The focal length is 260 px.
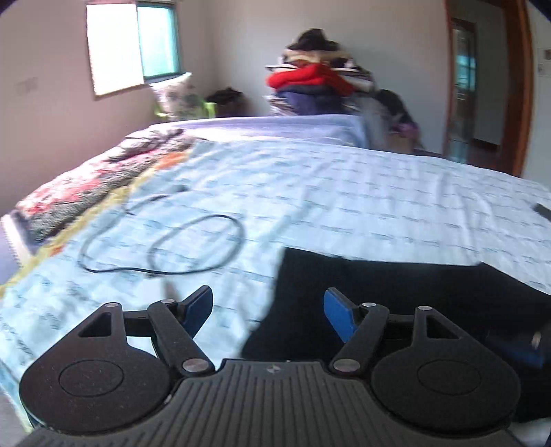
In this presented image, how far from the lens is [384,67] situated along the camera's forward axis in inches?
77.71

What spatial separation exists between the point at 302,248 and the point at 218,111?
255.3cm

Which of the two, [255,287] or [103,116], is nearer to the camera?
[255,287]

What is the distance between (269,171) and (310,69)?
1574 mm

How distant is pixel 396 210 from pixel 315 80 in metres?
1.71

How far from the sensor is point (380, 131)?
1881 mm

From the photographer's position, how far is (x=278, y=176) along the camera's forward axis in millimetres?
599

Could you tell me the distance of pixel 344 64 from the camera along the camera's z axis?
6.019 ft

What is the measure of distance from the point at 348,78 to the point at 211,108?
1.30 meters

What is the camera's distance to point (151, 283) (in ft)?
1.03

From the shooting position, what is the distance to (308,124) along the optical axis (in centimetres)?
118.6

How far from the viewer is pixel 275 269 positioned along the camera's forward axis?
1.121ft

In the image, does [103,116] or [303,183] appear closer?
[303,183]

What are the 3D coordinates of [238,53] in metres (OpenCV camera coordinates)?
(-0.397, -2.058, 2.467)

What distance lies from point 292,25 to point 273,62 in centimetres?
49.4

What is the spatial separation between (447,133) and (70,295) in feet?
9.78

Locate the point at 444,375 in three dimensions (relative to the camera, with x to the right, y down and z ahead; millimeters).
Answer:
(46, 39, 48)

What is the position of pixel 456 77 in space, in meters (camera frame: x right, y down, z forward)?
(1.808, -1.500, 1.693)

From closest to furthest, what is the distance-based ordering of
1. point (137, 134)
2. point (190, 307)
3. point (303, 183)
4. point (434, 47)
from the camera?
point (190, 307)
point (303, 183)
point (137, 134)
point (434, 47)

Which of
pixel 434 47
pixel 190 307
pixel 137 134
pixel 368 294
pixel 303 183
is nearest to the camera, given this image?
pixel 190 307

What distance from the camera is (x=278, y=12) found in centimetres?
201.3

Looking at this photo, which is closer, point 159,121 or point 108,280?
point 108,280

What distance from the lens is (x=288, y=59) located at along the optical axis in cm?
204.5
